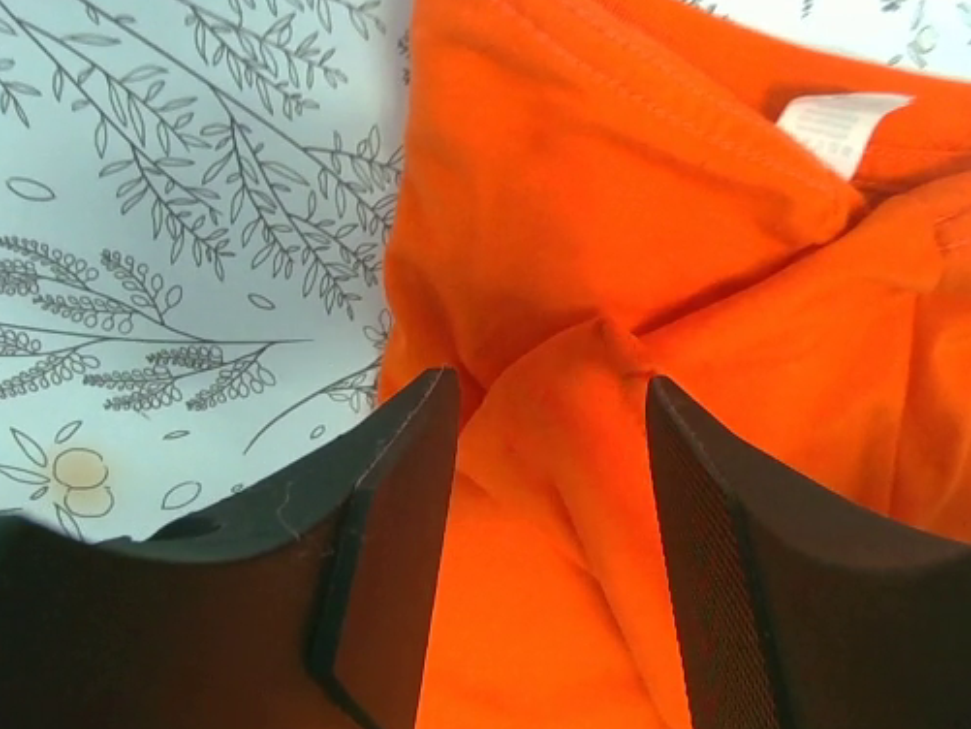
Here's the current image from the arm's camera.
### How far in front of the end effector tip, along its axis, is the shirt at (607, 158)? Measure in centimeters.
Around 3.8 centimeters.

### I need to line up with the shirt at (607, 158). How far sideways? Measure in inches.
0.5 inches to the right.

